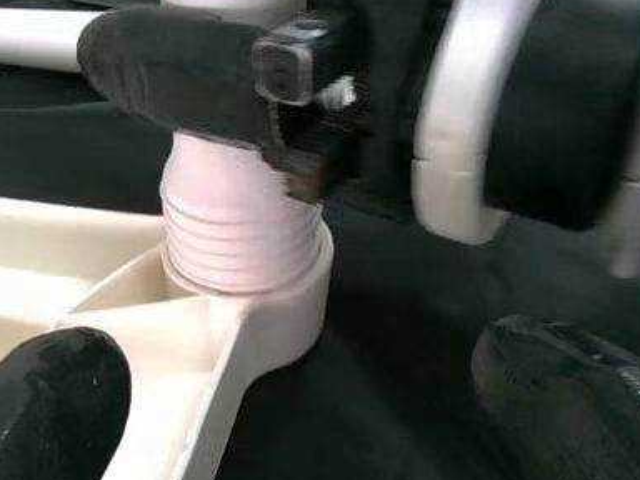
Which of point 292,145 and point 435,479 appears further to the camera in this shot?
point 435,479

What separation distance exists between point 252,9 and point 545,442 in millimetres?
108

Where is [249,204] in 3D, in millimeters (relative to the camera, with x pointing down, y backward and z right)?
(-10, -187, -20)

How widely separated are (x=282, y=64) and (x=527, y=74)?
4.0cm

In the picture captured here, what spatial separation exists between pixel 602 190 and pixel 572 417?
0.187ft

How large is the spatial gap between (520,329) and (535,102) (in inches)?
1.68

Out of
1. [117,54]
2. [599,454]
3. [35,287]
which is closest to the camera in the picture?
[599,454]

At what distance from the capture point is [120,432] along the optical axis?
0.307 feet

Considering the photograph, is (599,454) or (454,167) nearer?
(599,454)

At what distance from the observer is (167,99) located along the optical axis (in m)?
0.153

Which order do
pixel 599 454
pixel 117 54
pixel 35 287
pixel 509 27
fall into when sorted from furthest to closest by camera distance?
pixel 35 287 → pixel 117 54 → pixel 509 27 → pixel 599 454

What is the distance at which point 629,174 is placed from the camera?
11.8 cm

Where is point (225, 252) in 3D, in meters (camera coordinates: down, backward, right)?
(0.004, -0.196, -0.027)

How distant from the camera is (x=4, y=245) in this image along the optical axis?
0.242 metres

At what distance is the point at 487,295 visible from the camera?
260mm

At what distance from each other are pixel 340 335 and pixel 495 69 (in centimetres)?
13.8

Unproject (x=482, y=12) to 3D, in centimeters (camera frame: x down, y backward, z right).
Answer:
(-3.7, -11.7, 2.6)

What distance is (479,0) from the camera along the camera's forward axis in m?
0.117

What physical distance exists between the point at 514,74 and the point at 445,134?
1.4 centimetres

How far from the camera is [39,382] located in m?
0.073

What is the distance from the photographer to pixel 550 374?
0.266ft

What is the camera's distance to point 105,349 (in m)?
0.091

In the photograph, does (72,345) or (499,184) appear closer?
(72,345)
